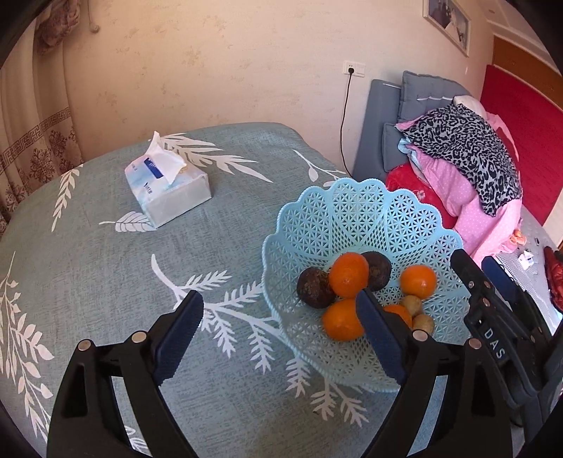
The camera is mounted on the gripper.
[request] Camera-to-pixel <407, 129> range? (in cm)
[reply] 107.3
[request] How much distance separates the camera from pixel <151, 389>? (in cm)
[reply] 4.3
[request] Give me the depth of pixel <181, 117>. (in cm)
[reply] 85.0
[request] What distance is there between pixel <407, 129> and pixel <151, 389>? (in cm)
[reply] 150.2
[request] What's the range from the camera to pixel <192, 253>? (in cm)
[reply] 22.7
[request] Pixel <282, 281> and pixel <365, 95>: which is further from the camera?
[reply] pixel <365, 95>
